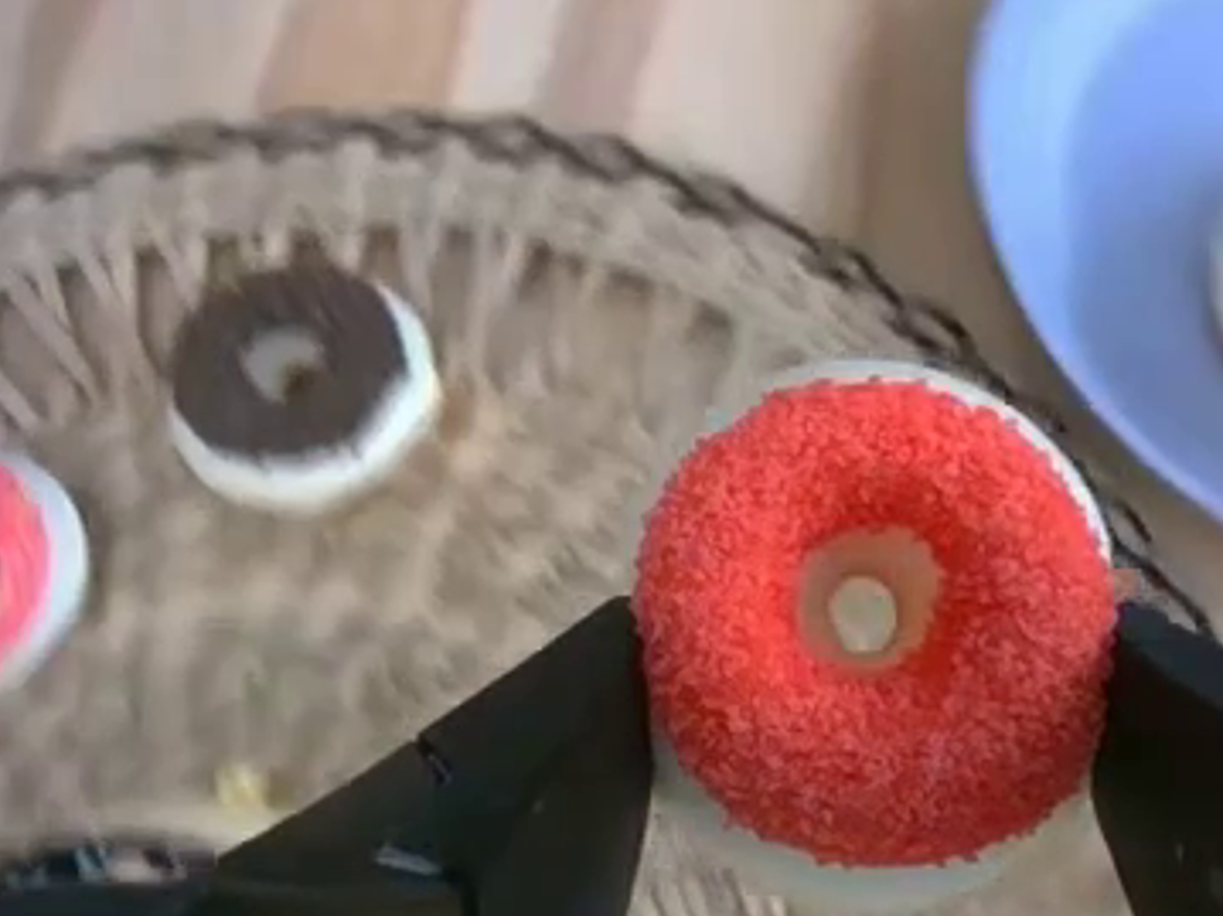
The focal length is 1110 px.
### Would the red donut be too wide to fit between fingers spread 7cm apart?
No.

### Which direction must the red donut be moved, horizontally, to be centred in the photograph?
Left.

